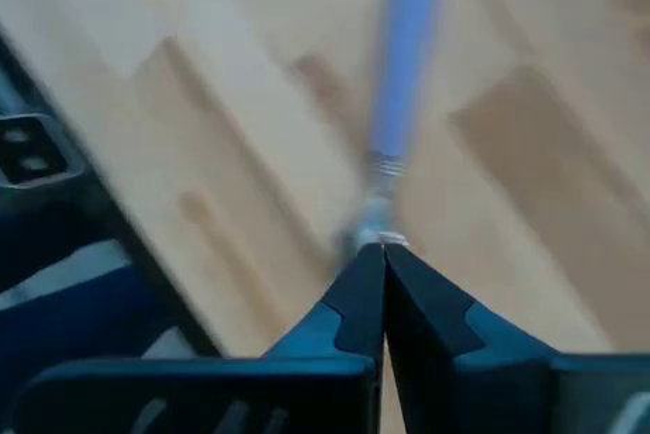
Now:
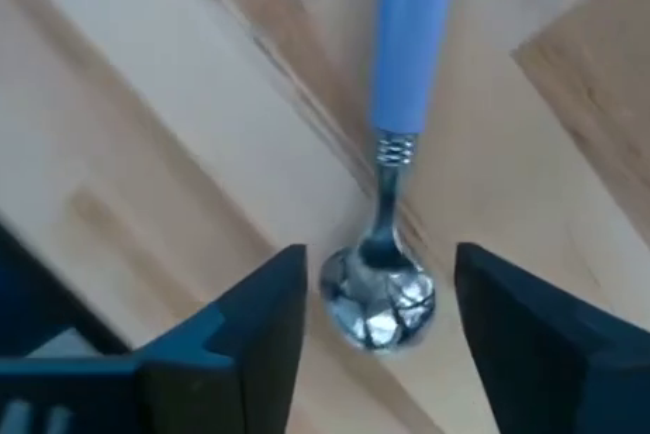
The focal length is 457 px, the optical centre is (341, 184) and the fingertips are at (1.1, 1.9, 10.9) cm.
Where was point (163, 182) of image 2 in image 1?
[244, 186]
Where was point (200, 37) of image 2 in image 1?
[285, 103]
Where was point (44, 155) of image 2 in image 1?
[169, 167]
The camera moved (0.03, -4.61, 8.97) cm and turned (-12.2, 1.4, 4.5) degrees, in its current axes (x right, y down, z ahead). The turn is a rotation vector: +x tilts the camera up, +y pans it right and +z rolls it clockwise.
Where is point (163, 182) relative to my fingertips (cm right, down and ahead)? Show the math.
In image 1: (244, 186)
Lens distortion: small
Corrected for the turn = (244, 186) rotated by (12.2, -1.4, -4.5) degrees = (227, 95)
Disparity in y = 95 − 182 = -87 px
Pixels from centre = 95 − 184 = -89 px
Depth = (focal length × move down − pixels from centre × move ahead) / disparity = (457 × (-4.61) − (-89) × 8.97) / (-87) = (-2106.77 − (-798.33)) / (-87) = -1308.44 / (-87) = 15.0 cm
Right of the camera = (x − centre x) × depth / focal length = (163 − 341) × 15.0 / 457 = -5.8 cm
Down from the camera = (y − centre y) × depth / focal length = (182 − 184) × 15.0 / 457 = -0.1 cm
Offset = (right, down, depth) − fingertips = (-5.8, -0.1, 15.0) − (1.1, 1.9, 10.9) = (-6.9, -2.0, 4.1) cm
Would the fingertips close on that exact spot? no
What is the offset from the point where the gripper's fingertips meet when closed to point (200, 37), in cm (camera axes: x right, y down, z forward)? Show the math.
In image 1: (285, 103)
Lens distortion: small
Corrected for the turn = (285, 103) rotated by (12.2, -1.4, -4.5) degrees = (259, 2)
Disparity in x = 259 − 200 = 59 px
Pixels from centre = 259 − 341 = -82 px
Depth = (focal length × move right − pixels from centre × move ahead) / disparity = (457 × 0.03 − (-82) × 8.97) / 59 = (13.71 − (-735.54)) / 59 = 749.25 / 59 = 12.7 cm
Right of the camera = (x − centre x) × depth / focal length = (200 − 341) × 12.7 / 457 = -3.9 cm
Down from the camera = (y − centre y) × depth / focal length = (37 − 184) × 12.7 / 457 = -4.1 cm
Offset = (right, down, depth) − fingertips = (-3.9, -4.1, 12.7) − (1.1, 1.9, 10.9) = (-5.0, -6.0, 1.8) cm
Would the fingertips close on that exact spot? no
